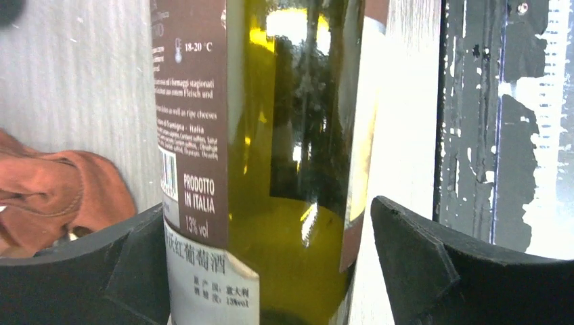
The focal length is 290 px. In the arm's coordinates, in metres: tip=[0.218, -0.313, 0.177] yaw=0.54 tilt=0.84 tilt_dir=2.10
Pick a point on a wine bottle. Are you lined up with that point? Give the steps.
Wine bottle: at (256, 57)
Going straight down, the gripper lands at: (282, 199)
Gap right in the image ≈ -0.005 m
Gap up in the image ≈ 0.046 m
Image right, in the arm's axes = (cos(yaw), sin(yaw)) = (cos(0.54), sin(0.54)) = (0.858, 0.514)
Image up, in the arm's axes = (-sin(yaw), cos(yaw)) = (-0.514, 0.858)
Move = gap right × image right + gap up × image up = -0.005 × (0.858, 0.514) + 0.046 × (-0.514, 0.858) = (-0.028, 0.037) m
New position = tip + move = (0.218, -0.313) + (-0.028, 0.037) = (0.190, -0.276) m
Distance to move = √((-0.028)² + 0.037²) = 0.046 m
Lined up (within 0.02 m)? 0.046 ≥ 0.02, so no
